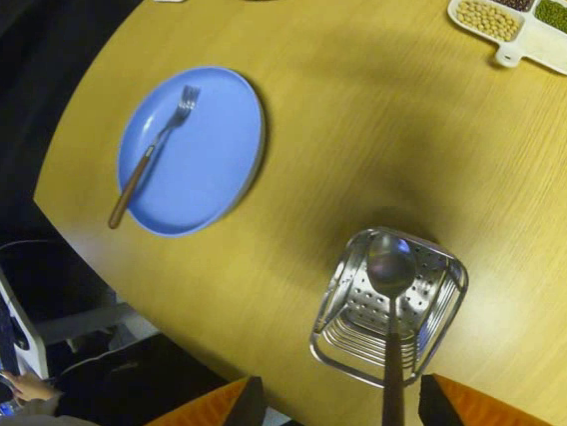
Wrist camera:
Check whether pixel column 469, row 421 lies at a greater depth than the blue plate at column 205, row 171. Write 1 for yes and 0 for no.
0
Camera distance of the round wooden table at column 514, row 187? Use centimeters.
about 22.1 cm
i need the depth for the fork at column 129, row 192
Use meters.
about 0.340 m
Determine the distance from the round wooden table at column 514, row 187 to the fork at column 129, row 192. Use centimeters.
about 38.0 cm
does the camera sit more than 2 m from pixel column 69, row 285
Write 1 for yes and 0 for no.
0
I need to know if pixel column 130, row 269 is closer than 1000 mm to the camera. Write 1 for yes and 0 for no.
1
